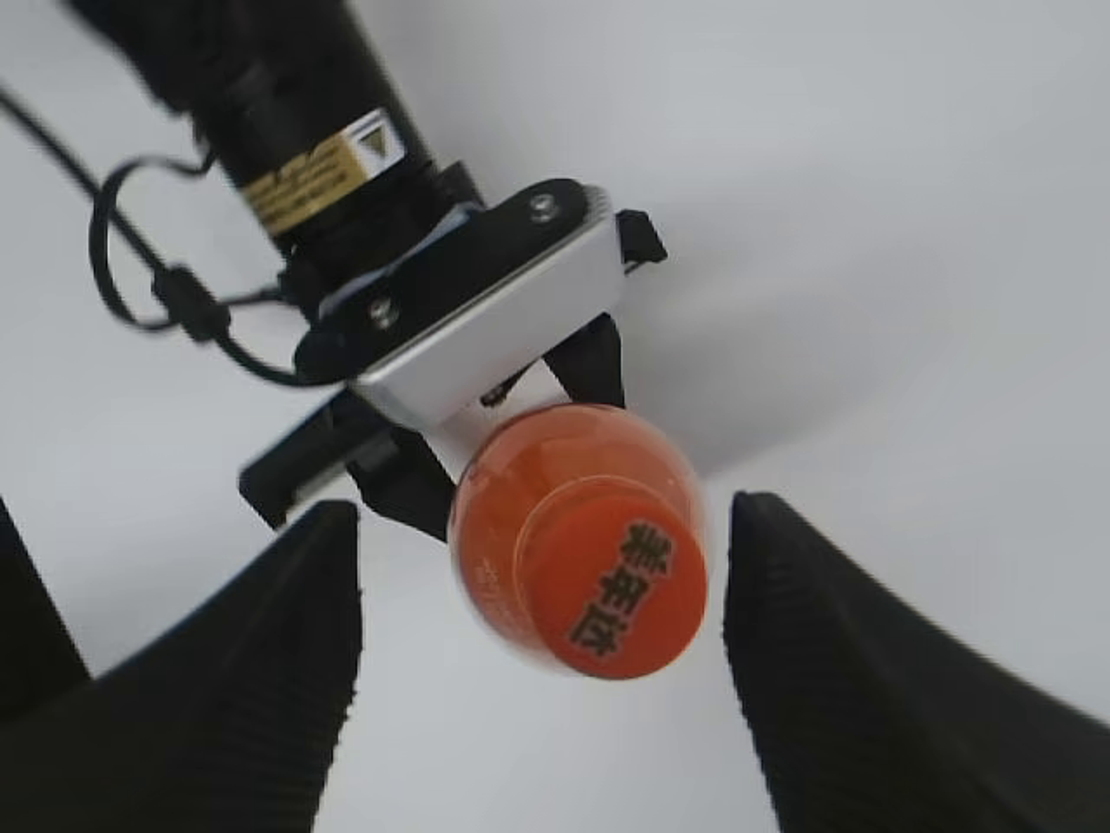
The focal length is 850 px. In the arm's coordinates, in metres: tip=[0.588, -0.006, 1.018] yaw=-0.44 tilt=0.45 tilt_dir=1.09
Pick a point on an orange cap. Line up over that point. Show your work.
Orange cap: at (614, 582)
Where the gripper would land: (547, 549)
Gap right in the image ≈ 0.010 m
Gap up in the image ≈ -0.005 m
Image right, in the arm's axes = (cos(yaw), sin(yaw)) = (cos(-0.44), sin(-0.44)) = (0.905, -0.426)
Image up, in the arm's axes = (-sin(yaw), cos(yaw)) = (0.426, 0.905)
Move = gap right * image right + gap up * image up = 0.010 * (0.905, -0.426) + (-0.005) * (0.426, 0.905) = (0.007, -0.009) m
New position = tip + move = (0.588, -0.006) + (0.007, -0.009) = (0.595, -0.015) m
Length of the move = sqrt(0.007^2 + (-0.009)^2) = 0.011 m
Lined up already (within 0.02 m)? 0.011 < 0.02, so yes
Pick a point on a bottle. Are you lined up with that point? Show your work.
Bottle: at (576, 542)
Where the gripper would land: (547, 549)
Gap right in the image ≈ 0.005 m
Gap up in the image ≈ 0.001 m
Image right, in the arm's axes = (cos(yaw), sin(yaw)) = (cos(-0.44), sin(-0.44)) = (0.905, -0.426)
Image up, in the arm's axes = (-sin(yaw), cos(yaw)) = (0.426, 0.905)
Move = gap right * image right + gap up * image up = 0.005 * (0.905, -0.426) + 0.001 * (0.426, 0.905) = (0.005, -0.001) m
New position = tip + move = (0.588, -0.006) + (0.005, -0.001) = (0.593, -0.007) m
Length of the move = sqrt(0.005^2 + (-0.001)^2) = 0.005 m
Lined up (within 0.02 m)? 0.005 < 0.02, so yes
